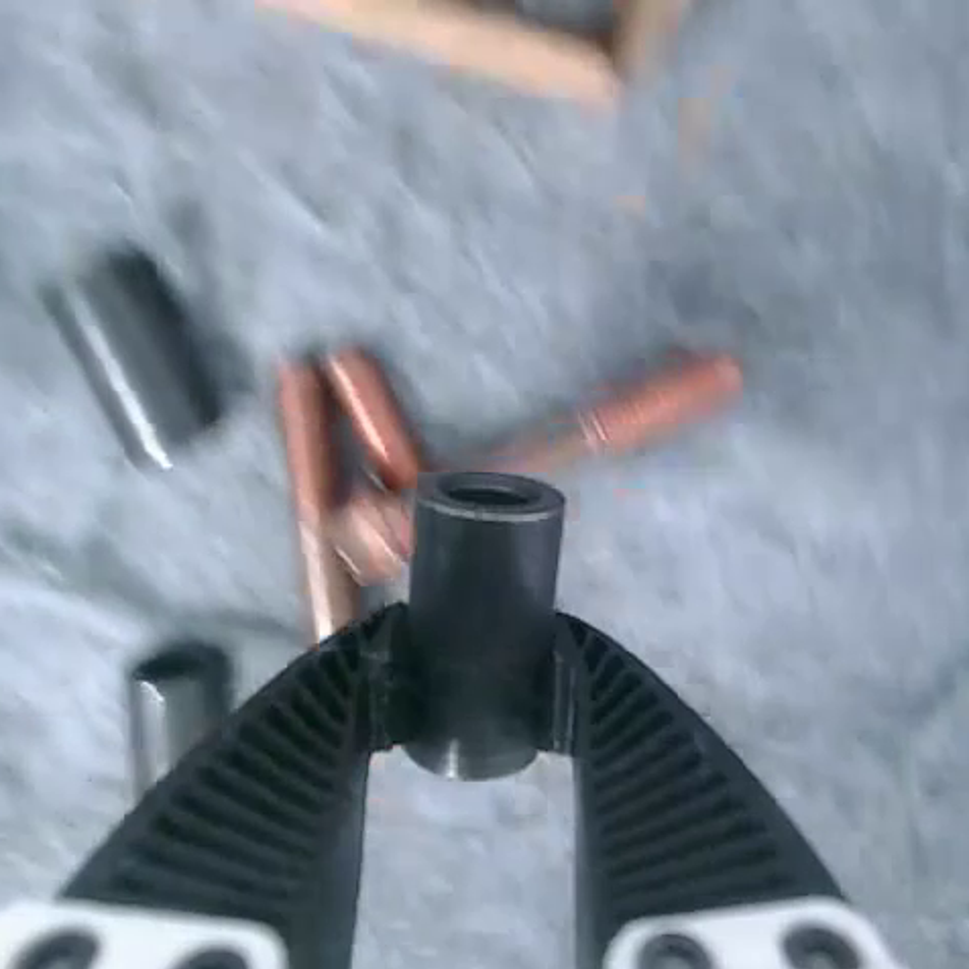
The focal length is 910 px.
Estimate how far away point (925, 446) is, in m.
0.171
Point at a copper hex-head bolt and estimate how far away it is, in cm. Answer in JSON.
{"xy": [680, 395], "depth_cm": 16.0}
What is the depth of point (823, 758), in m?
0.189
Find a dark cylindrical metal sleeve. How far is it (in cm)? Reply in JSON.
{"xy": [481, 611], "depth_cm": 11.1}
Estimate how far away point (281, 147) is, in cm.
15.9
